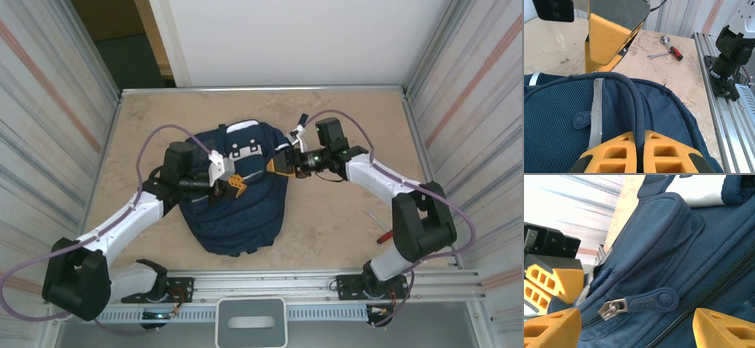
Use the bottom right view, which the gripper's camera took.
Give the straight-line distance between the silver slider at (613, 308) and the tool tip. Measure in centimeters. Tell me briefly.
Distance from the claw tips to the silver slider at (613, 308) is estimated at 1.8 centimeters.

